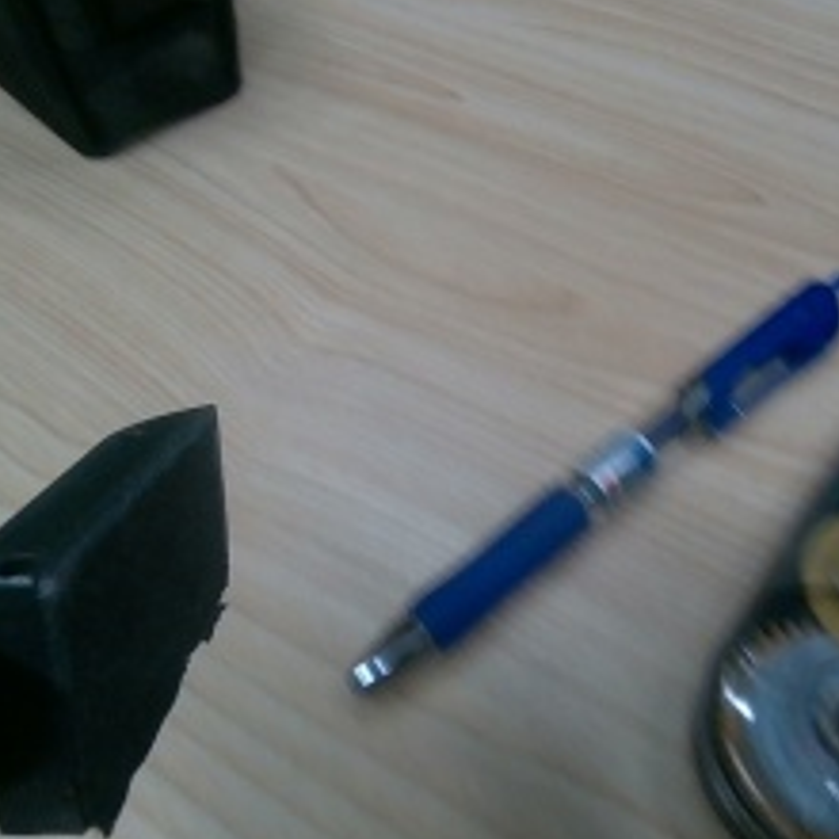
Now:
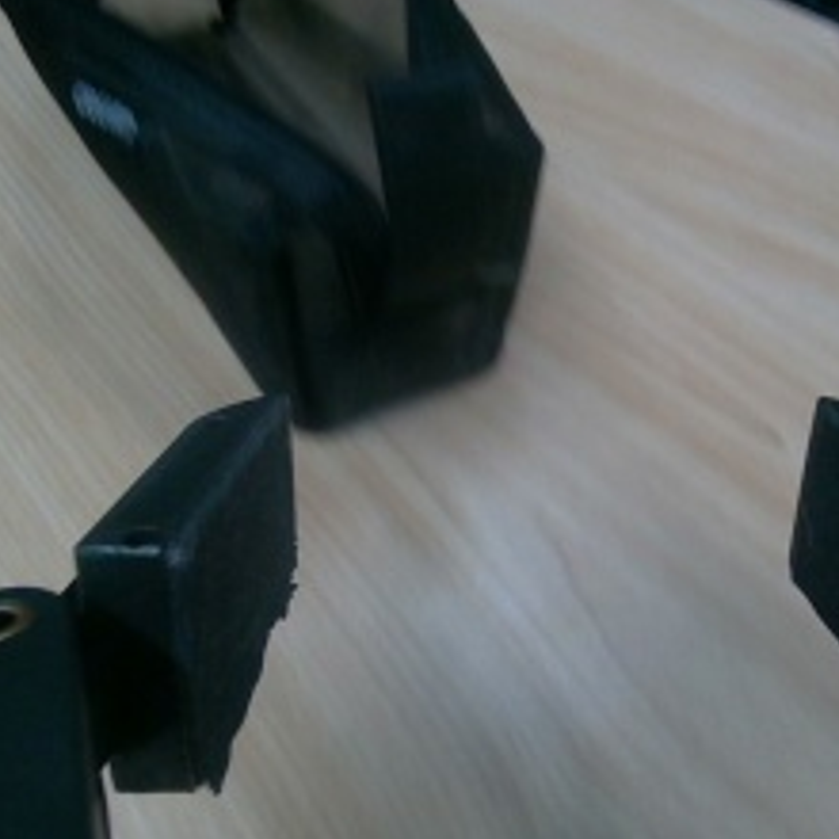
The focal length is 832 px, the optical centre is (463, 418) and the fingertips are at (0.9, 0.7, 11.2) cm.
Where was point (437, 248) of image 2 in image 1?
out of view
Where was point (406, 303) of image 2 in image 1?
[132, 22]
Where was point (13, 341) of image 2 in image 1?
out of view
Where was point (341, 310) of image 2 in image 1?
[82, 19]
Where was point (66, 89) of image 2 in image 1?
out of view
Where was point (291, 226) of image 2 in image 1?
out of view
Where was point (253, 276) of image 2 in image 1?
[4, 0]
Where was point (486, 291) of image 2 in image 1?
[203, 16]
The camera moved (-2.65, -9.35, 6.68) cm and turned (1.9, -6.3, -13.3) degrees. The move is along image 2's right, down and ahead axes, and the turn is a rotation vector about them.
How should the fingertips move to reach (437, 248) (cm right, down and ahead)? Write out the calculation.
Match in image 1: out of view, so can't triangulate
Depth: about 16.2 cm
Right of the camera = (x - centre x) * depth / focal length = (437 - 463) * 16.2 / 832 = -0.5 cm
Down from the camera = (y - centre y) * depth / focal length = (248 - 418) * 16.2 / 832 = -3.3 cm
Offset = (right, down, depth) - fingertips = (-0.5, -3.3, 16.2) - (0.9, 0.7, 11.2) = (-1.4, -4.0, 5.0) cm
Is that point where the fingertips would close? no
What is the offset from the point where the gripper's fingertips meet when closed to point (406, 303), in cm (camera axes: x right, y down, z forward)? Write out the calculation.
Match in image 1: (132, 22)
Lens distortion: small
Without the rotation = (132, 22) rotated by (-1.9, 6.3, 13.3) degrees = (328, 15)
Disparity in y = 15 - 303 = -288 px
Pixels from centre = 15 - 418 = -403 px
Depth = (focal length * move down - pixels from centre * move ahead) / disparity = (832 * (-9.35) - (-403) * 6.68) / (-288) = (-7779.2 - (-2692.04)) / (-288) = -5087.16 / (-288) = 17.7 cm
Right of the camera = (x - centre x) * depth / focal length = (406 - 463) * 17.7 / 832 = -1.2 cm
Down from the camera = (y - centre y) * depth / focal length = (303 - 418) * 17.7 / 832 = -2.4 cm
Offset = (right, down, depth) - fingertips = (-1.2, -2.4, 17.7) - (0.9, 0.7, 11.2) = (-2.1, -3.1, 6.5) cm
Is that point where the fingertips would close? no
